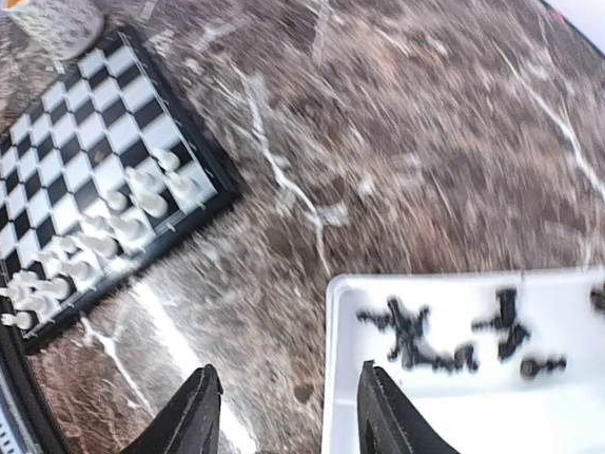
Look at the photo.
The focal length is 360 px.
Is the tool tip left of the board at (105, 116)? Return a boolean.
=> false
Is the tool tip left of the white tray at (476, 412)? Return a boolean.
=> true
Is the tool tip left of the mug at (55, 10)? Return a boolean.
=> false
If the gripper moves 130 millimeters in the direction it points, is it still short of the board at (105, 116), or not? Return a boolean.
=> true
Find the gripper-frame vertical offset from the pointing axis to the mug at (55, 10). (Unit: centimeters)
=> You'd move 15.0 centimeters up.
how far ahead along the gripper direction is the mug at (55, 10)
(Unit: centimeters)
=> The mug at (55, 10): 32.4 centimeters.
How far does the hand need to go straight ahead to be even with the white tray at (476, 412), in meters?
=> 0.064 meters in the pointing direction.
